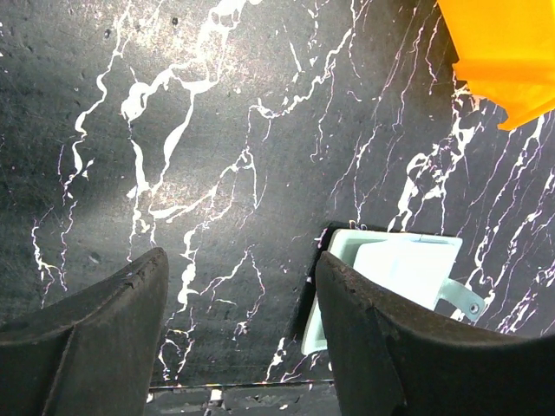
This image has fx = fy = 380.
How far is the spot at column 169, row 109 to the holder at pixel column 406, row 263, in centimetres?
about 23.4 cm
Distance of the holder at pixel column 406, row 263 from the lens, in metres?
about 0.328 m
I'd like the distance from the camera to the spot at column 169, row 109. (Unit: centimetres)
about 19.9 cm
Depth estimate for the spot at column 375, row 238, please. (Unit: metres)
about 0.298 m
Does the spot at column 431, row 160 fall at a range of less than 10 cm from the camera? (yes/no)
no
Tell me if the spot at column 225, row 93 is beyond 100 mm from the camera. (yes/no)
yes
